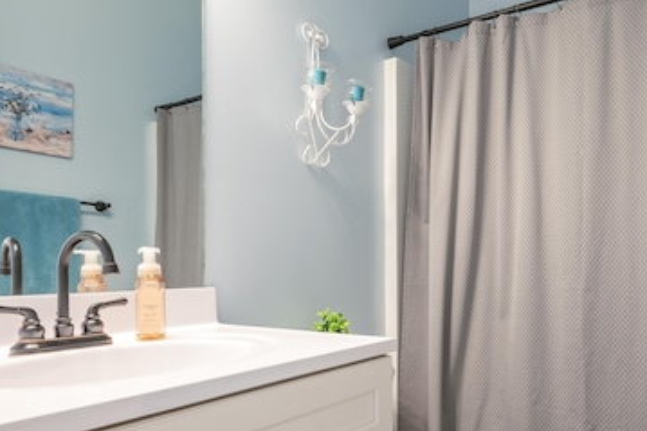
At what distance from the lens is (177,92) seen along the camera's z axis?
1.36 meters

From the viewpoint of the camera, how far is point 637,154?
1532 millimetres

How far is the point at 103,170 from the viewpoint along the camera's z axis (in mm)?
1247

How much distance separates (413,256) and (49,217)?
1.14 meters

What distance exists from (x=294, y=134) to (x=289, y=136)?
0.07 feet

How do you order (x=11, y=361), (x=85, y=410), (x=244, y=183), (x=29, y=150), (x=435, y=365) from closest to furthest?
1. (x=85, y=410)
2. (x=11, y=361)
3. (x=29, y=150)
4. (x=244, y=183)
5. (x=435, y=365)

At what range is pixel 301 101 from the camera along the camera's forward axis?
1.60 m

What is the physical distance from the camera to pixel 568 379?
1.57 metres

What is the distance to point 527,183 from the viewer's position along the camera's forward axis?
1.71 m

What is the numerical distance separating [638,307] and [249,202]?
1134 mm

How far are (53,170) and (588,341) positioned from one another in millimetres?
1445

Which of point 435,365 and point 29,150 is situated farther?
point 435,365

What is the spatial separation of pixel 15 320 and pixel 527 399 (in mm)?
1371

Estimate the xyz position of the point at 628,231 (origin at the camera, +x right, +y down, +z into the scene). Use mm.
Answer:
(896, 45, 1517)

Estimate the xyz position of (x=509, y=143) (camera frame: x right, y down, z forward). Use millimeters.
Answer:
(617, -237, 1785)

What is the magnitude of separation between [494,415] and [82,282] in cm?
128

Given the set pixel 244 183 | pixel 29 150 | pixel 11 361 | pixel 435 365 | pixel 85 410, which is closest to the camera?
pixel 85 410

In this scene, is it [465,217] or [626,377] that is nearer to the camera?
[626,377]

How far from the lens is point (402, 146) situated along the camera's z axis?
1948mm

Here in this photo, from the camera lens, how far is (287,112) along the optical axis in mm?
1558

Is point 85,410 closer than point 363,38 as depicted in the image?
Yes

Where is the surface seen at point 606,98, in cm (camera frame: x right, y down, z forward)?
(86, -35, 161)

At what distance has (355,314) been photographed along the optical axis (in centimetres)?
176
